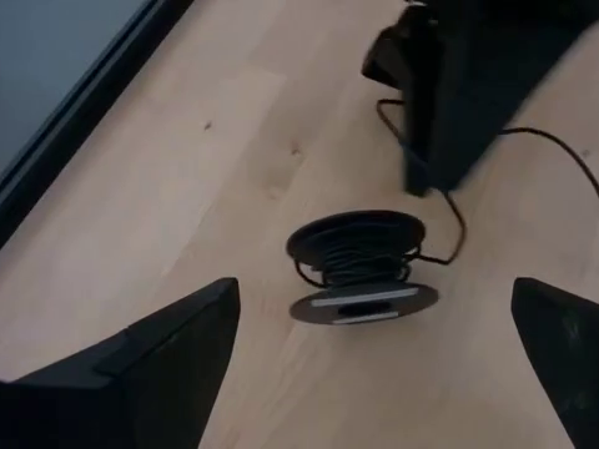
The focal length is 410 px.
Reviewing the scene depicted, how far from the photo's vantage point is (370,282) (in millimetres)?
168

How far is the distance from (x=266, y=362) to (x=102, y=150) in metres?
0.21

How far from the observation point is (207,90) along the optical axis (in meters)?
0.32

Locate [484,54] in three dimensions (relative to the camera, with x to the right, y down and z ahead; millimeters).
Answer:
(69, -63, 144)

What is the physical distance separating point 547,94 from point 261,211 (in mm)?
199

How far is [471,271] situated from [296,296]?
0.10m

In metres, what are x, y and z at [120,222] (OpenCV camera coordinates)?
(-0.121, -0.001, 0.287)

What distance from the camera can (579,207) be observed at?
0.21 meters

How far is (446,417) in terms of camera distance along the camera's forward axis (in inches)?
7.45

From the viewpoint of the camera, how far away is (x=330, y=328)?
8.74 inches

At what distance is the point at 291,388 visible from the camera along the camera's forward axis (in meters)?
0.21

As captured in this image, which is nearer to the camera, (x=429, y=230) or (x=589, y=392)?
(x=589, y=392)

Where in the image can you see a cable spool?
(357,267)

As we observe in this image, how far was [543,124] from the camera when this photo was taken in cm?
23.7

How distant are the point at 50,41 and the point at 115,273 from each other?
1.94 metres

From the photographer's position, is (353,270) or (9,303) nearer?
(353,270)

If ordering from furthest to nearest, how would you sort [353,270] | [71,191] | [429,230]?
[71,191]
[429,230]
[353,270]

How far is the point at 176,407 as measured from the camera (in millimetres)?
78
